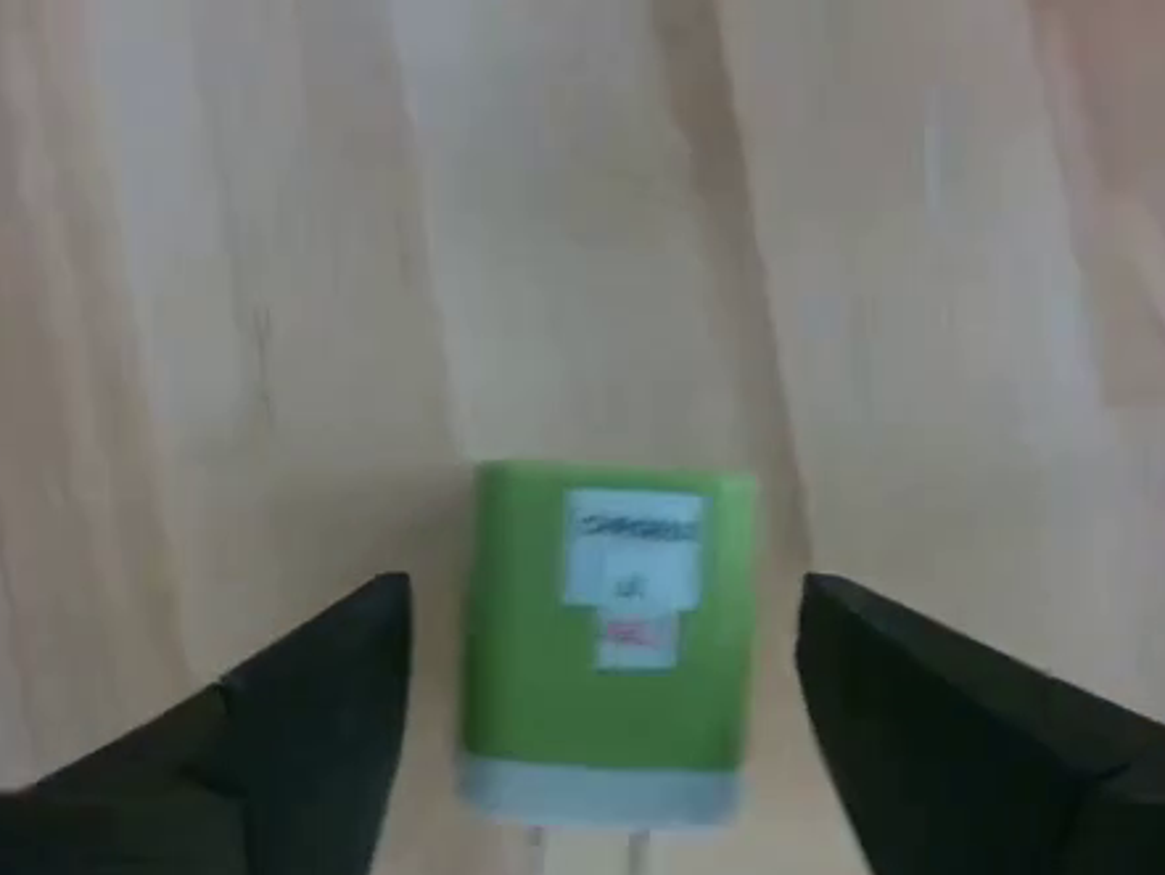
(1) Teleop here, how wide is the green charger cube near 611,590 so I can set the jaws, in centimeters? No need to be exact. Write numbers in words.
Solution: three centimetres
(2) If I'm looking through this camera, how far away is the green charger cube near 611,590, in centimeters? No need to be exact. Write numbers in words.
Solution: eight centimetres
